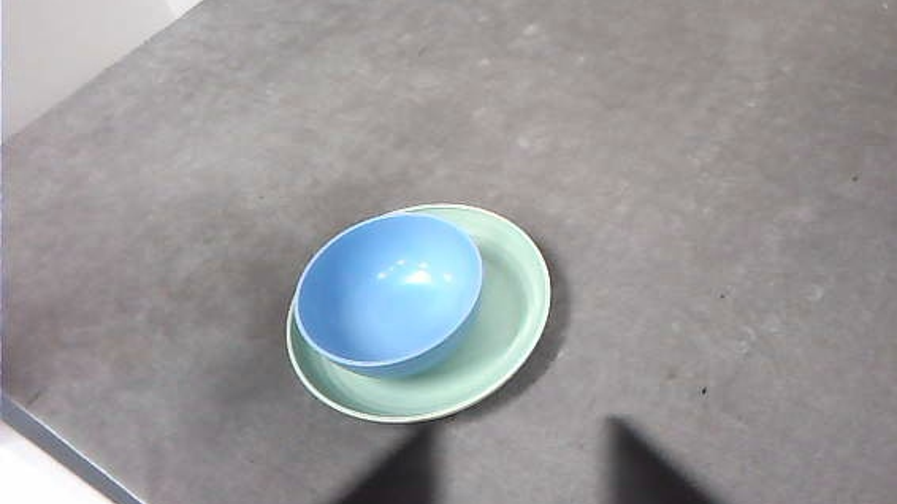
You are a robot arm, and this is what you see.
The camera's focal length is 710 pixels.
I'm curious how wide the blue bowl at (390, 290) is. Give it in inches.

Maybe 5.1 inches.

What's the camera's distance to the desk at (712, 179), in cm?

About 60.8 centimeters.

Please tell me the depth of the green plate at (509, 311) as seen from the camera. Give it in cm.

Looks like 54.0 centimeters.

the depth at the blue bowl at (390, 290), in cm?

I'd say 55.7 centimeters.

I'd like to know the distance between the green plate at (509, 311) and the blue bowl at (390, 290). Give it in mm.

Estimated: 96 millimeters.

